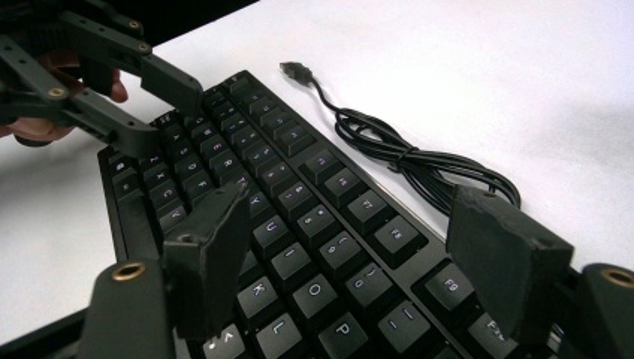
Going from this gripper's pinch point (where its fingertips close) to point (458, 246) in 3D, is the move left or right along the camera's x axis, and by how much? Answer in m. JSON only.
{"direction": "right", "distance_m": 0.031}

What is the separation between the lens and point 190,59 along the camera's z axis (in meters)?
0.339

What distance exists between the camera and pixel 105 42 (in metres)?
0.191

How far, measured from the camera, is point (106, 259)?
184 millimetres

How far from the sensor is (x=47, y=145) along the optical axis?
0.934 ft

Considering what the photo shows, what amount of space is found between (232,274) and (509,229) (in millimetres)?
63

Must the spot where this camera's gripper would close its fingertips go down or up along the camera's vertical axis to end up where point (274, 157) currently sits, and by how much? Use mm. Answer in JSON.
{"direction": "up", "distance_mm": 21}

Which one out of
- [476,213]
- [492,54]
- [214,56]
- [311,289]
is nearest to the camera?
[476,213]

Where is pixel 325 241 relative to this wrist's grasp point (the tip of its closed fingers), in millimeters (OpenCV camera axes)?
(-5, 18, 29)

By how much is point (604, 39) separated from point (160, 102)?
13.52 inches

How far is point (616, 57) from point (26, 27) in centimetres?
35.0

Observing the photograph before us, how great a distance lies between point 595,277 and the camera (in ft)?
0.194

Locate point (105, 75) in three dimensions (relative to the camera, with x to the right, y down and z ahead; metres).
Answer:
(-0.141, -0.071, 0.217)

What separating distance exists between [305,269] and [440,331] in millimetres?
54

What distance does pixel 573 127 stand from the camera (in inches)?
6.90

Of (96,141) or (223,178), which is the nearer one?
(223,178)

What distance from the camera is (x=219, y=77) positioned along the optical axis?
0.983 feet

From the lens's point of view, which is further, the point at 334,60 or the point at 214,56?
the point at 214,56

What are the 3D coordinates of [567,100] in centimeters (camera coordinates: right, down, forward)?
(14.8, -4.7, 18.9)

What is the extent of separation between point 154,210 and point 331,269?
4.24 inches

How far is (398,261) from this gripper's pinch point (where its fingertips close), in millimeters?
36

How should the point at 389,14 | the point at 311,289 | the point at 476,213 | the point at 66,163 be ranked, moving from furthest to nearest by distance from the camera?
the point at 389,14, the point at 66,163, the point at 311,289, the point at 476,213

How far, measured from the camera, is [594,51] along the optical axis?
212 millimetres

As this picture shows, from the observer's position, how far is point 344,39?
0.969 feet

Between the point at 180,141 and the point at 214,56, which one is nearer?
the point at 180,141

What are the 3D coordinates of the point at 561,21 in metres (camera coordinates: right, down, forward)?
(0.184, -0.119, 0.242)

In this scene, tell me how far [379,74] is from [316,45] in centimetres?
8.2
